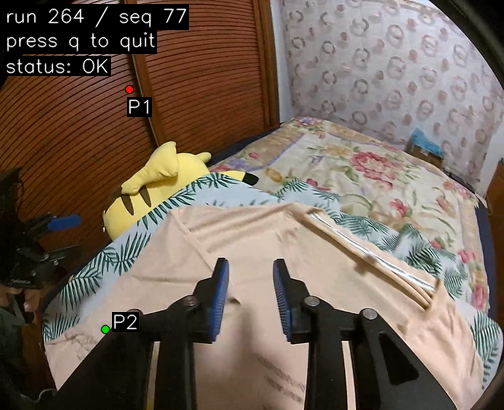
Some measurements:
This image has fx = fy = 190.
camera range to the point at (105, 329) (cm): 17.3
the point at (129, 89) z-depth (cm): 49.2
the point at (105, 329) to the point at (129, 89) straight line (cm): 72.0
